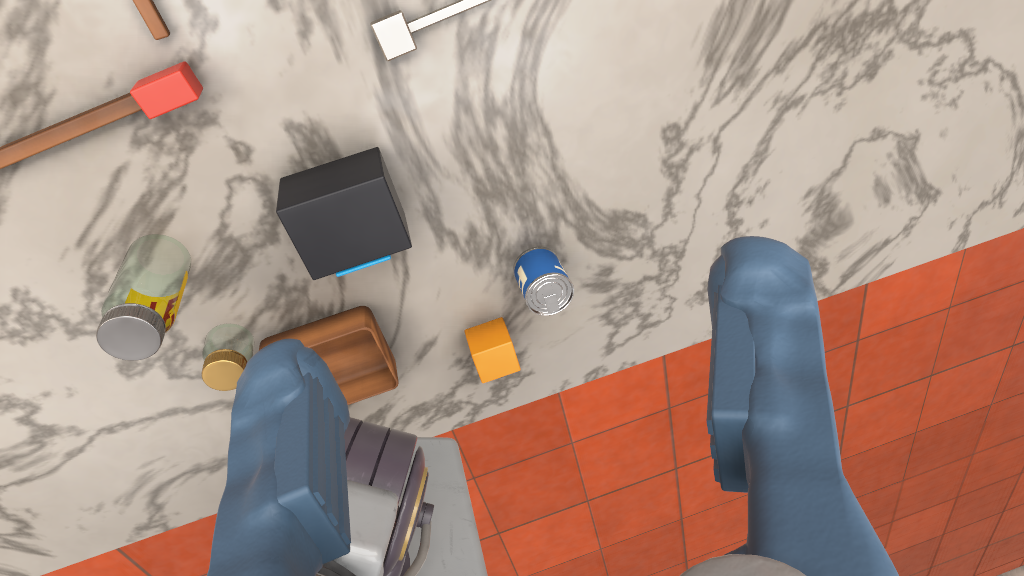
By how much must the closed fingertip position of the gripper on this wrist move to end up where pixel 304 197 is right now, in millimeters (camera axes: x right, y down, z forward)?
(-185, -90, 438)

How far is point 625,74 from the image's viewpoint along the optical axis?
2.077 ft

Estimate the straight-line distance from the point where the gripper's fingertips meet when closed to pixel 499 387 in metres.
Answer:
0.729

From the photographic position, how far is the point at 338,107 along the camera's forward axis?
0.583 meters

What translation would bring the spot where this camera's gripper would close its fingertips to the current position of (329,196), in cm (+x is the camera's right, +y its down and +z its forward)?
(-16.2, -9.0, 43.3)

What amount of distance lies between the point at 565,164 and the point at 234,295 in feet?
1.242

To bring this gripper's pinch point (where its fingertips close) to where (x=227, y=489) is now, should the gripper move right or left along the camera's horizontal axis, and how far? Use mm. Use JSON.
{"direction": "left", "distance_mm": 45}

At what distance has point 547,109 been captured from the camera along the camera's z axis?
0.634 m

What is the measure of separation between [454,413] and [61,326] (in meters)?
0.453

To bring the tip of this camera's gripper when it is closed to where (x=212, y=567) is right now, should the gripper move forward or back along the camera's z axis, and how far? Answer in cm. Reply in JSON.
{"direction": "back", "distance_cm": 3.8}

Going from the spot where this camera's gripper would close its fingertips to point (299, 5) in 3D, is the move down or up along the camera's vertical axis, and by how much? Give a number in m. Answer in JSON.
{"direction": "up", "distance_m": 0.246}

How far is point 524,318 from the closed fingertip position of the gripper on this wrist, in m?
0.661

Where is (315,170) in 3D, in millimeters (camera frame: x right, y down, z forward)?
(-188, -112, 601)

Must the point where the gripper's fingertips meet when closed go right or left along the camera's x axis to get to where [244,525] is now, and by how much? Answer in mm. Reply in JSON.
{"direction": "left", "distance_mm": 38}

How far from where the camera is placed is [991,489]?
133.02 inches

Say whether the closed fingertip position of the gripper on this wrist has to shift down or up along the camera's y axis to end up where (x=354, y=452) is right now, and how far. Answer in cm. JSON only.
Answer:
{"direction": "down", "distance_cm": 8.7}

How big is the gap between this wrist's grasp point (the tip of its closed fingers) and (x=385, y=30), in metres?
0.492

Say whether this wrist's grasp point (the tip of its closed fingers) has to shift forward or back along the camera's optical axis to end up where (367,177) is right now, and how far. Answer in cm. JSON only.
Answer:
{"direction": "forward", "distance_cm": 44.0}

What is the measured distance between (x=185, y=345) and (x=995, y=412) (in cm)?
346.3

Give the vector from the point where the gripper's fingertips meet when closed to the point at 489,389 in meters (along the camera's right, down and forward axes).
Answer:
(-0.031, 0.126, 0.716)
